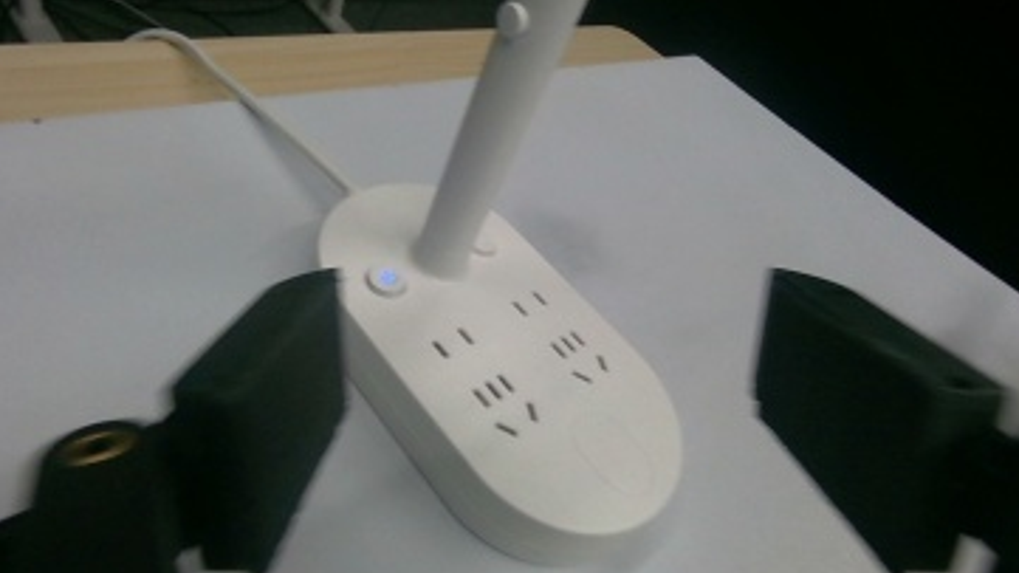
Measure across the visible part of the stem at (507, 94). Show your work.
Physical size ~ 2.0 cm
Edge pixels: (479, 81), (535, 107)
Size in pixels = sqrt((535 - 479)**2 + (107 - 81)**2) = 62 px
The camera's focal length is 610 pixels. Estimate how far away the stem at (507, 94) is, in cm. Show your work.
Depth = focal length * physical size / size in pixels = 610 * 2.0 / 62 = 19.7 cm
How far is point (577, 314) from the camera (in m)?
0.265
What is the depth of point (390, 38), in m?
0.487
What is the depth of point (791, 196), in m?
0.494
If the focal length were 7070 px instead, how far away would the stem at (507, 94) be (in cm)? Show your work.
Depth = focal length * physical size / size in pixels = 7070 * 2.0 / 62 = 228.1 cm
